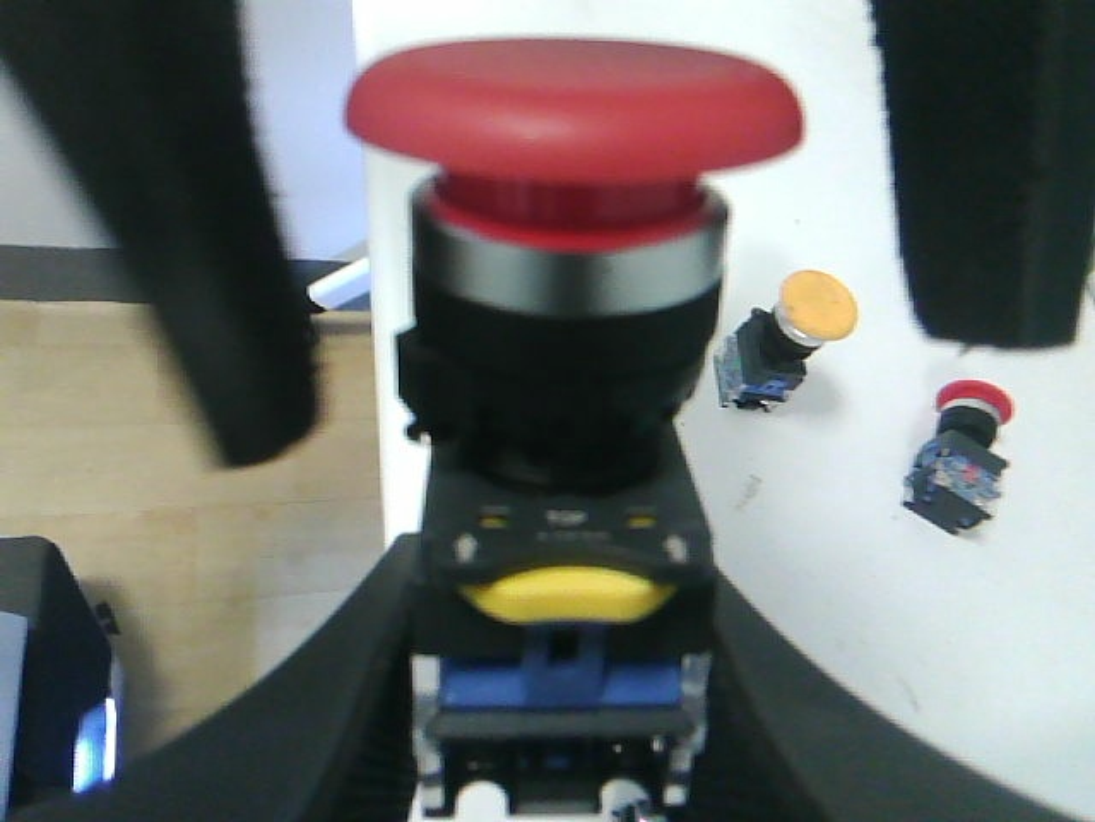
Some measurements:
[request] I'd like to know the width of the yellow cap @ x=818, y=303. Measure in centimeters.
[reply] approximately 3.5 cm
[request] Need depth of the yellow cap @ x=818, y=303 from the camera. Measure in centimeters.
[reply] approximately 38.6 cm
